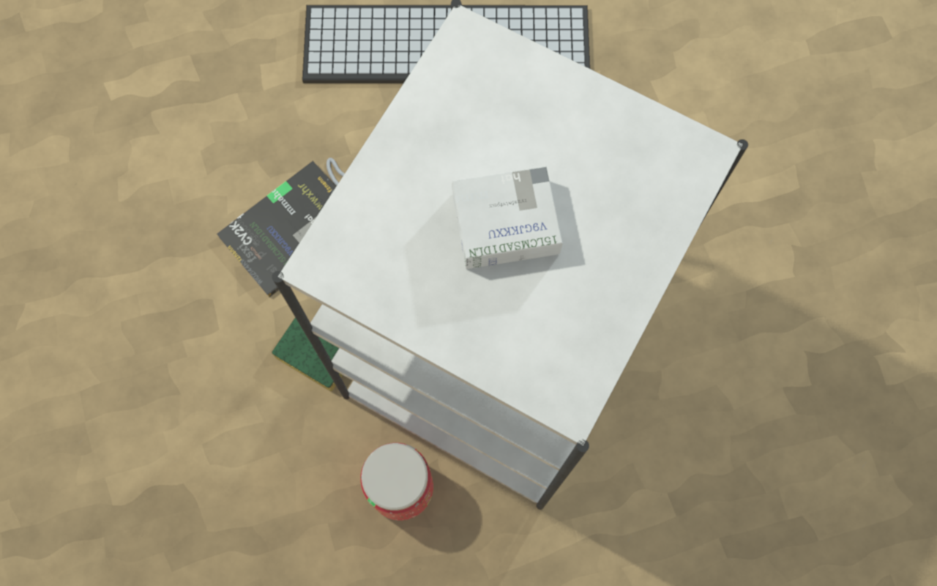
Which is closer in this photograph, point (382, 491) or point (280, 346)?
point (382, 491)

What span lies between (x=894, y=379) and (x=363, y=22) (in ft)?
3.050

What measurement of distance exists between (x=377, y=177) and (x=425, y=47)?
26.32 inches

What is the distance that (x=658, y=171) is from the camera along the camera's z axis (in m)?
0.914

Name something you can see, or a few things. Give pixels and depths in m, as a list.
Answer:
- box (506, 217): 0.869 m
- book (277, 225): 1.442 m

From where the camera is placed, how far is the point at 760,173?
148.2 cm

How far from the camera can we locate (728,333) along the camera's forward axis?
1410 millimetres

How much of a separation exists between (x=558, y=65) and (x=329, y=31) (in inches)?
26.87

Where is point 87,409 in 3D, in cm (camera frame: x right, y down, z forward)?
(-52.1, 15.9, 137.8)

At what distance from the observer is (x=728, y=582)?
4.299 feet

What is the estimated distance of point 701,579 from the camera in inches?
51.64

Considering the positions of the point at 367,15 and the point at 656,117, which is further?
the point at 367,15

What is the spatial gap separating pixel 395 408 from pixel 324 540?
0.196 meters

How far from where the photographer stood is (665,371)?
1.394 m

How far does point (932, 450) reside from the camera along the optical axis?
136.1cm

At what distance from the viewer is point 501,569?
131.5 centimetres

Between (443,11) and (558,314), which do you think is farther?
(443,11)

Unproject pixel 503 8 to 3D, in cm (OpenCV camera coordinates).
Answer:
(5.3, -43.7, 154.9)
